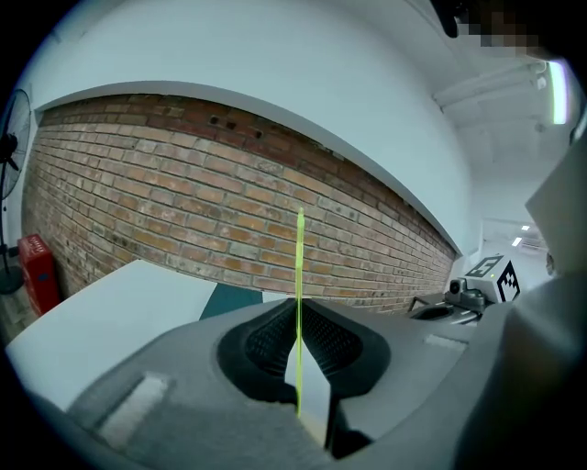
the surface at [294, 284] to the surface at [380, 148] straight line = 71.9 cm
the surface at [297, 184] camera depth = 55.2 cm
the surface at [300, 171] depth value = 54.8 cm
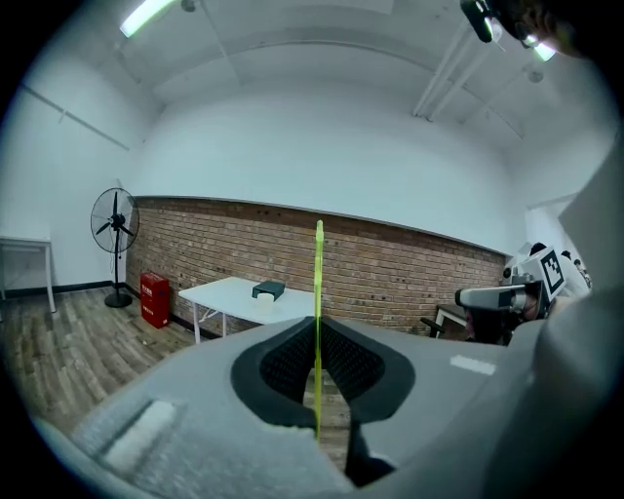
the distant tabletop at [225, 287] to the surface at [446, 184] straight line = 210.1 cm
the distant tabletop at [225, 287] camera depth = 91.6 cm
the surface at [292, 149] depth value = 111.8 cm
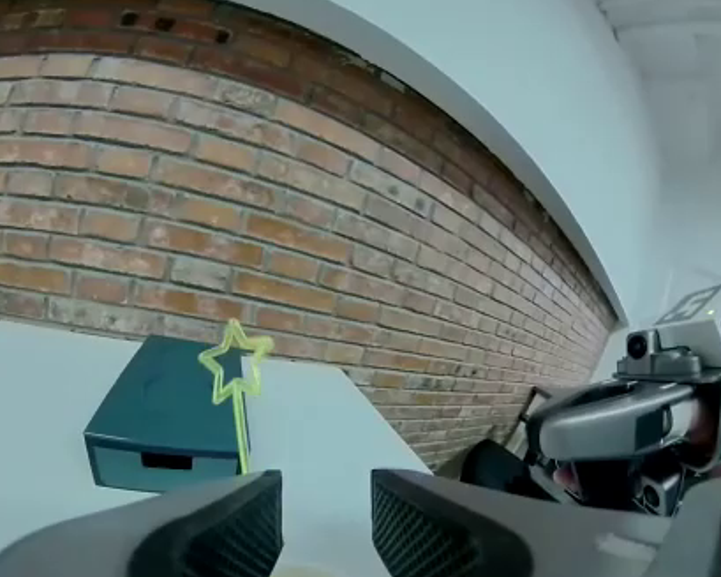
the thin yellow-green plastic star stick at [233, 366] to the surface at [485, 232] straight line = 78.3 cm
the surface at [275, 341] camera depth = 55.4 cm
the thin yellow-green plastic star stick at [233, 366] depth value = 33.6 cm
